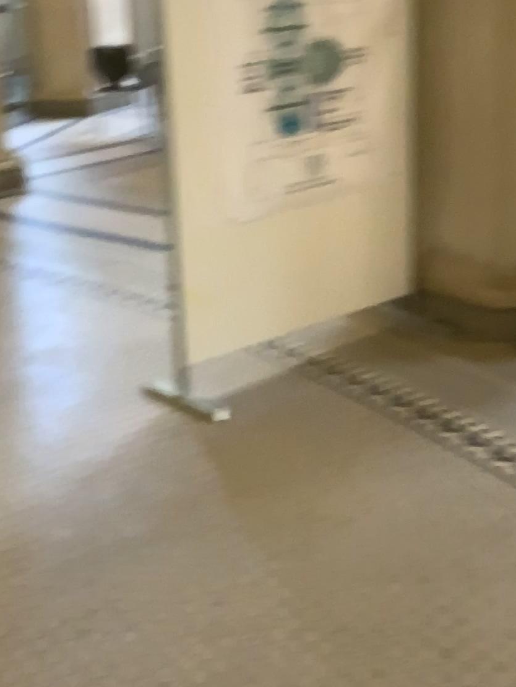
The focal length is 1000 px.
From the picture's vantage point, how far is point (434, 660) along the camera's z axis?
229cm

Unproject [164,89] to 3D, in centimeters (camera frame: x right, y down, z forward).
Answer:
(-32, -88, 338)

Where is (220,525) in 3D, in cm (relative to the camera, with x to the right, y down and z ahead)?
(-10, 51, 284)

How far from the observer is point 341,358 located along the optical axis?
3.97 m

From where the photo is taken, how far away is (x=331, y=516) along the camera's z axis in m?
2.87

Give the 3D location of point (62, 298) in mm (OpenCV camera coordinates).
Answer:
(-933, -216, 4768)

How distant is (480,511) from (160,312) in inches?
81.9

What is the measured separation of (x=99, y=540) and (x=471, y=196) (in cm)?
214

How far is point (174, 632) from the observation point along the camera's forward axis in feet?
7.95

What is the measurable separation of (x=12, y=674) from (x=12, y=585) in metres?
0.34

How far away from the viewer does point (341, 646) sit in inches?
92.6

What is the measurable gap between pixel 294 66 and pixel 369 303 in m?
1.09

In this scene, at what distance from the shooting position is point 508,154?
12.9 ft

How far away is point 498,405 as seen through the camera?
11.6 ft

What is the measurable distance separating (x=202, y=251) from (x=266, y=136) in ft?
1.61

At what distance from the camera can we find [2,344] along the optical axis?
4.23 meters

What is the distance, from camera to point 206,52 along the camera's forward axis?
10.9 feet
